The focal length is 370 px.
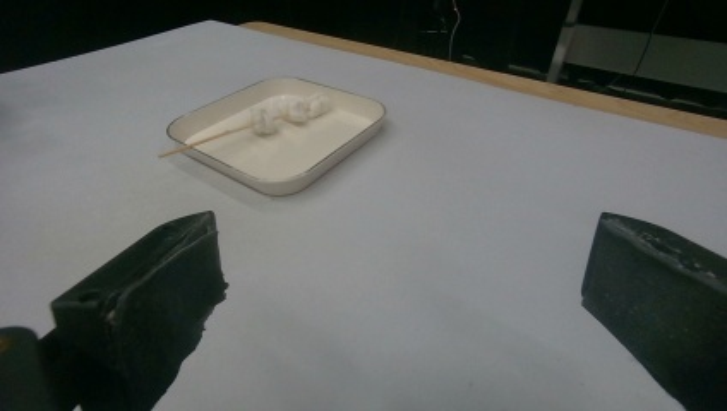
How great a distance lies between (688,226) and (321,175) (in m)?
0.249

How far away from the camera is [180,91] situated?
16.32 inches

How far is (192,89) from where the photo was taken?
417 mm

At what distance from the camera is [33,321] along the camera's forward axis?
0.194 meters

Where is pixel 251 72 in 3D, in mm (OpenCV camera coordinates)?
(-136, -162, 454)

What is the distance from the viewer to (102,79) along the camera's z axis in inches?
17.55

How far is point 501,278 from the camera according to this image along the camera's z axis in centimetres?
21.0

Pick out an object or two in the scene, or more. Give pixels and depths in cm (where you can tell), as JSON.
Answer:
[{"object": "white square tray", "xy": [338, 158], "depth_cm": 29.1}, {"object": "thin wooden skewer", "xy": [201, 141]}]

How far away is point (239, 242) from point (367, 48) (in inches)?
17.48

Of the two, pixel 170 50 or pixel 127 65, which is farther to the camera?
pixel 170 50

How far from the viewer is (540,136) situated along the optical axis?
330 mm

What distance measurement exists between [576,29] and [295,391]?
5.662 ft

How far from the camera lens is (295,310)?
19.6 centimetres

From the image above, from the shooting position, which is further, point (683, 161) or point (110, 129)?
point (110, 129)

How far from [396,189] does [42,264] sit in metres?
0.229

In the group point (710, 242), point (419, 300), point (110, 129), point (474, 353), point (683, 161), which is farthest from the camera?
point (110, 129)

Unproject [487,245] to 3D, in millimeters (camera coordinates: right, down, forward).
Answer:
(77, 25, 229)

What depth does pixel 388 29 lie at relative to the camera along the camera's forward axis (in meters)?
1.594
